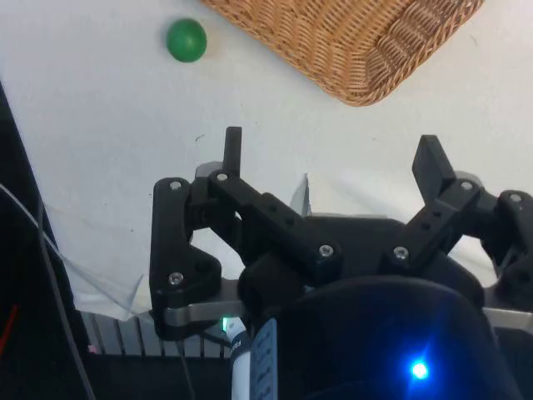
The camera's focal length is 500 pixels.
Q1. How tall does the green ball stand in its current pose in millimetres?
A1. Its top is 41 mm up.

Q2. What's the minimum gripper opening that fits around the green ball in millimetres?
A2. Approximately 40 mm.

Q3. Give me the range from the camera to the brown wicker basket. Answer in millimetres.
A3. 559 mm.

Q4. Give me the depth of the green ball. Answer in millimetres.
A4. Maybe 522 mm.

